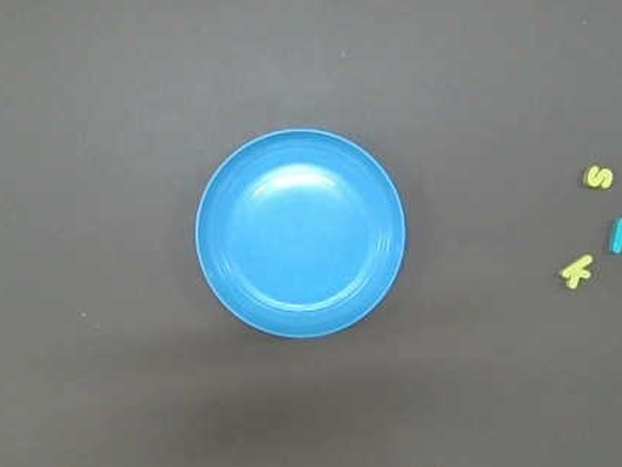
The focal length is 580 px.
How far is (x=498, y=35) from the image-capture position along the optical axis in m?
0.570

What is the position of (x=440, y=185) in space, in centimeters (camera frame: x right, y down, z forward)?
(12.6, -4.6, 57.6)

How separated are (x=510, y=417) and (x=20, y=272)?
51.9 centimetres

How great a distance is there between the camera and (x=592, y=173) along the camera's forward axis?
0.581 meters

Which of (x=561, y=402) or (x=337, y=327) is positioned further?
(x=561, y=402)

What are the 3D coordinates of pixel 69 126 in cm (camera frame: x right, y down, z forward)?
(-23.4, -10.4, 55.3)

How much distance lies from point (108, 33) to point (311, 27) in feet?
0.632

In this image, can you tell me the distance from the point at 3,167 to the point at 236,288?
0.840 ft

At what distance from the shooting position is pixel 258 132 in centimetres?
56.4

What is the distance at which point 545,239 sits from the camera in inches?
23.02

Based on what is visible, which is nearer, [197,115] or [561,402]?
[197,115]

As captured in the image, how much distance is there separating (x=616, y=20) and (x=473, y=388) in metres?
0.383

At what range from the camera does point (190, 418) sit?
0.577m

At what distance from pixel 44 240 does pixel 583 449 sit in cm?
59.2

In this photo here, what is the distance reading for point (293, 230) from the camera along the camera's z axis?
1.855 feet

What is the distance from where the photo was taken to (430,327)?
58.4cm

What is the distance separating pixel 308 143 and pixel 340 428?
289 millimetres

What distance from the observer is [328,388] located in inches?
22.93

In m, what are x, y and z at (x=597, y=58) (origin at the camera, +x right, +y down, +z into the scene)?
(0.274, -0.167, 0.577)

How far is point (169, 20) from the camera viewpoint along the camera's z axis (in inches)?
21.74
